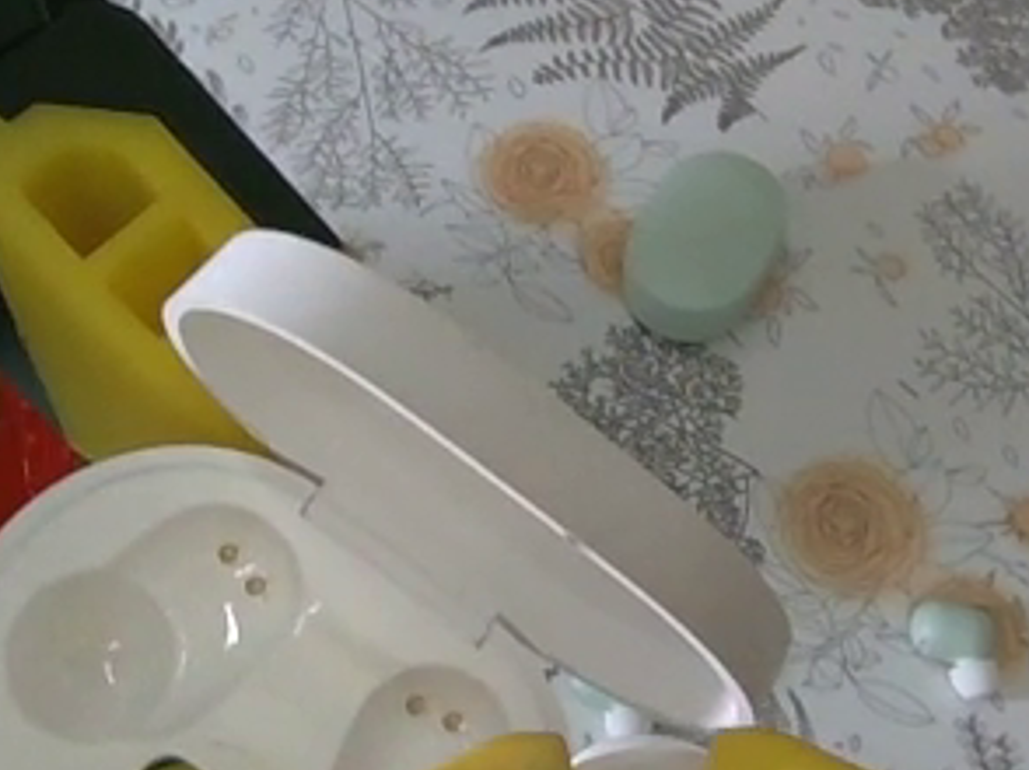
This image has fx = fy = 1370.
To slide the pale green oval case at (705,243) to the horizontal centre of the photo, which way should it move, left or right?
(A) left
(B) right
A
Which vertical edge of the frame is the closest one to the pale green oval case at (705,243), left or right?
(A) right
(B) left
A
